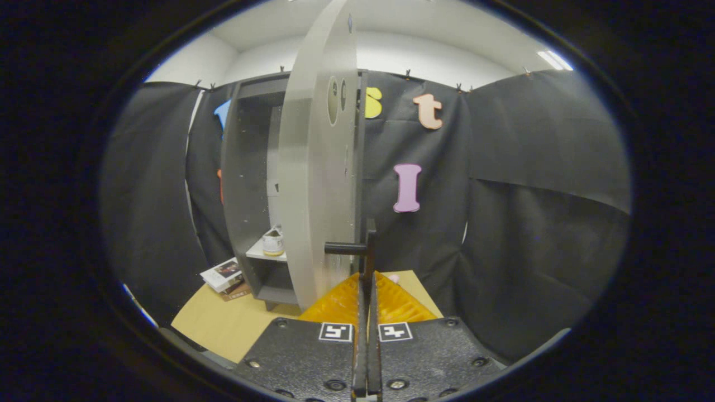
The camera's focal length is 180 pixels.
From this vantage point, how far off is the light shelf @ (x=258, y=253)? Use cm. A rough figure will do. Don't use digits.
fifty-one centimetres
From this vantage point, how far off is pixel (x=443, y=178)? Use cm. A rough figure will do. Don't use digits.
one hundred four centimetres
From this vantage point, how far off is pixel (x=223, y=273)? Use cm. A rough figure will do. Don't use digits.
sixty centimetres
From this vantage point, how far off is pixel (x=237, y=126)? Use cm. A rough figure will do. Don't use digits.
forty centimetres
From this vantage point, how far off is pixel (x=367, y=190)? Use cm. A rough figure will do. Don't use digits.
ninety-eight centimetres
